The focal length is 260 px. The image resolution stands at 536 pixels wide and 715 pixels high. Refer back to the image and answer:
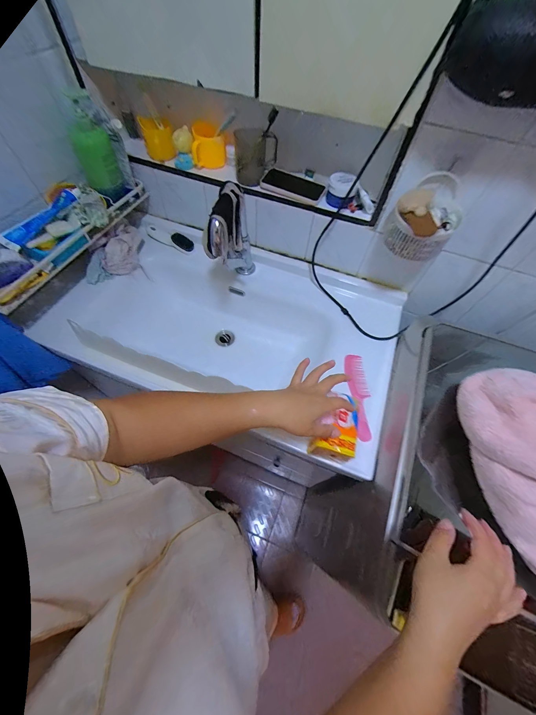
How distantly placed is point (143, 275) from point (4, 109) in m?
0.378

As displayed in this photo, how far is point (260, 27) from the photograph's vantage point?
1.388 feet

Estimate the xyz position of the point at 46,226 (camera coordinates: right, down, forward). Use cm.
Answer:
(-47.9, -28.2, 57.1)

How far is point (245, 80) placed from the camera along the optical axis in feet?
2.720

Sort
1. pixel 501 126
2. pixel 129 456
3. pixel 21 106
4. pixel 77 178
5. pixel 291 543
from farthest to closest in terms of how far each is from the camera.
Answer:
pixel 291 543, pixel 77 178, pixel 21 106, pixel 501 126, pixel 129 456

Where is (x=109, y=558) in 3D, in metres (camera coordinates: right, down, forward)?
(-0.114, 0.145, 0.190)

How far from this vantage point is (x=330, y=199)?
24.73 inches

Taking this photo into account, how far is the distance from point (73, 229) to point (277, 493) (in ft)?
3.862

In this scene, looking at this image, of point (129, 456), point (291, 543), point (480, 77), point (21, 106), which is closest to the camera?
point (129, 456)

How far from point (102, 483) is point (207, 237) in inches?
18.36

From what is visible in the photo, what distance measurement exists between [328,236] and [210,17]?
498 millimetres

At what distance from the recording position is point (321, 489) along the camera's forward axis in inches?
45.42

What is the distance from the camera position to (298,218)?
26.25 inches

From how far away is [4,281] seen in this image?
0.548 meters

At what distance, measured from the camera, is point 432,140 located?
448 mm

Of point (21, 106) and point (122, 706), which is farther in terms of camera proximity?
point (21, 106)

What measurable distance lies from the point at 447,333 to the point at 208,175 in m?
0.764

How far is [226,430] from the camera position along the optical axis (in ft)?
1.090

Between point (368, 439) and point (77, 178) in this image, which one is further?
point (77, 178)

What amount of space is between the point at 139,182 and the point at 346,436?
81.0 cm

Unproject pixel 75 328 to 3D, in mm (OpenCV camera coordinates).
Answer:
(-411, -61, 564)

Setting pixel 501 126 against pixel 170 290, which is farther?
pixel 170 290

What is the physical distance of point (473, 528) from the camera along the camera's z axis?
295 millimetres
